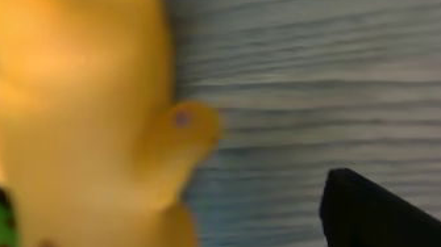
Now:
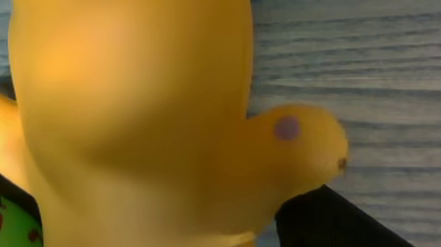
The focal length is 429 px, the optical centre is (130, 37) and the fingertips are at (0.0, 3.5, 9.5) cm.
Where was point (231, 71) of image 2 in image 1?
[144, 79]
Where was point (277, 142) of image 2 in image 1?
[175, 129]
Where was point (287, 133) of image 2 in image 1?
[181, 122]
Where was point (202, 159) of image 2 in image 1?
[125, 144]
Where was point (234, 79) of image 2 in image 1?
[147, 84]
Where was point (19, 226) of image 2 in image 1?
out of view
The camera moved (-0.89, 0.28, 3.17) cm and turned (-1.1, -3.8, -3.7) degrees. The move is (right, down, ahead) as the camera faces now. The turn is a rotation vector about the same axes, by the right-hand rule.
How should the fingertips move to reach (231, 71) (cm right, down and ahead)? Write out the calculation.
Match in image 1: (144, 79)
Lens distortion: small
With the camera's turn undone = (144, 79) rotated by (1.1, 3.8, 3.7) degrees = (170, 73)
Parallax in x = 170 − 231 = -61 px
Pixels from centre = 170 − 130 = 40 px
Depth = (focal length × move right − pixels from centre × move ahead) / parallax = (429 × (-0.89) − 40 × 3.17) / (-61) = (-381.81 − 126.8) / (-61) = -508.61 / (-61) = 8.3 cm
Right of the camera = (x − centre x) × depth / focal length = (231 − 130) × 8.3 / 429 = 2.0 cm
Down from the camera = (y − centre y) × depth / focal length = (71 − 37) × 8.3 / 429 = 0.7 cm
Offset = (right, down, depth) − fingertips = (2.0, 0.7, 8.3) − (0.0, 3.5, 9.5) = (2.0, -2.8, -1.2) cm
Between the fingers? no
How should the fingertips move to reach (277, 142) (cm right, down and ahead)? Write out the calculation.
Match in image 1: (175, 129)
Lens distortion: small
With the camera's turn undone = (175, 129) rotated by (1.1, 3.8, 3.7) degrees = (198, 125)
Parallax in x = 198 − 277 = -79 px
Pixels from centre = 198 − 130 = 68 px
Depth = (focal length × move right − pixels from centre × move ahead) / parallax = (429 × (-0.89) − 68 × 3.17) / (-79) = (-381.81 − 215.56) / (-79) = -597.37 / (-79) = 7.6 cm
Right of the camera = (x − centre x) × depth / focal length = (277 − 130) × 7.6 / 429 = 2.6 cm
Down from the camera = (y − centre y) × depth / focal length = (142 − 37) × 7.6 / 429 = 1.9 cm
Offset = (right, down, depth) − fingertips = (2.6, 1.9, 7.6) − (0.0, 3.5, 9.5) = (2.6, -1.6, -1.9) cm
Between the fingers? no
